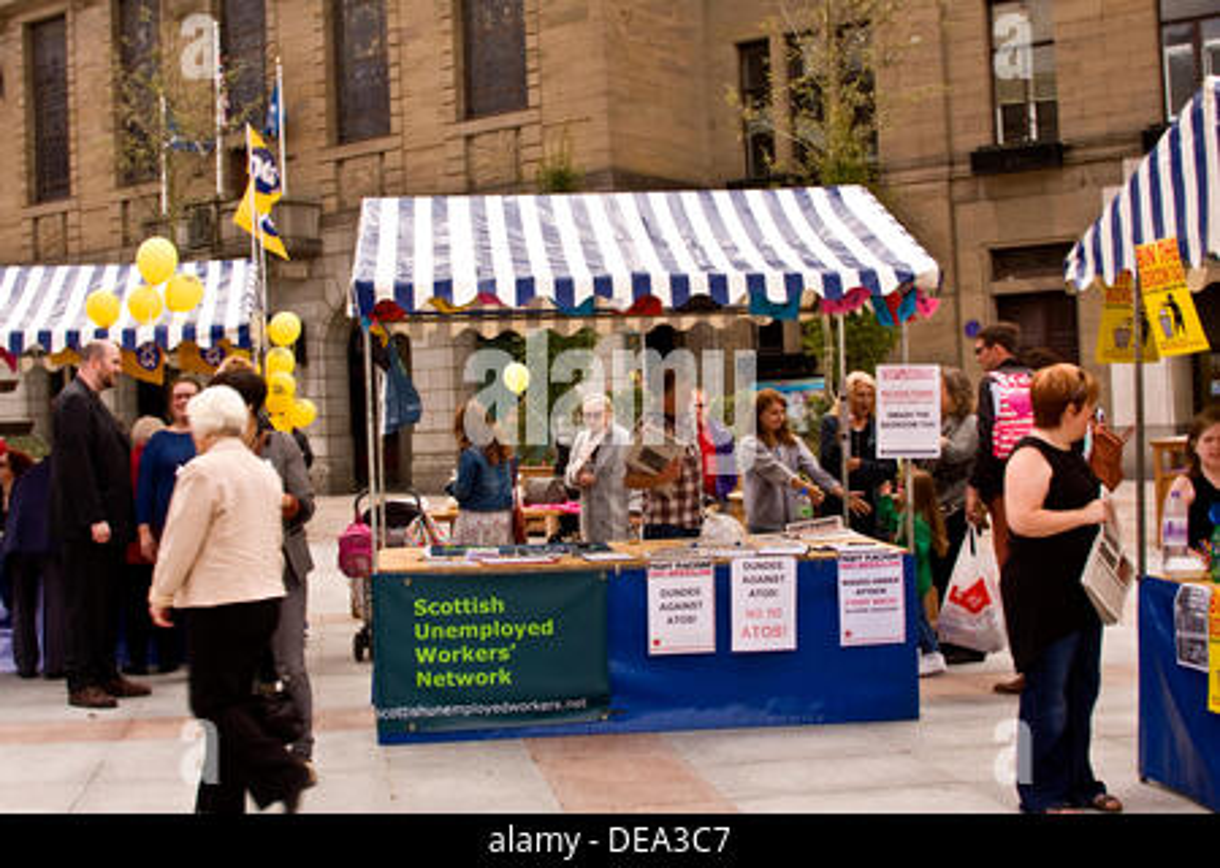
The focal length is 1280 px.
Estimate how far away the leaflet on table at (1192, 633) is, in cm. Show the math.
Opposite edges: (1192, 583), (1190, 669)
Physical size ≈ 35.1 cm
Size in pixels = √((1192 − 1190)² + (669 − 583)²) = 86 px
Depth = focal length × physical size ÷ size in pixels = 1280 × 35.1 ÷ 86 = 522.4 cm
